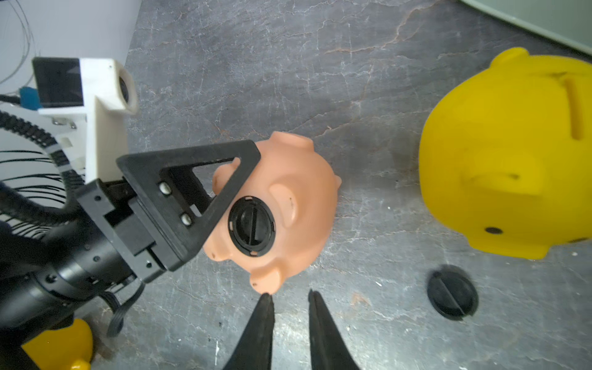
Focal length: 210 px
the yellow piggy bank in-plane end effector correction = 11 cm right / 6 cm up
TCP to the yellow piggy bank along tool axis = 4 cm
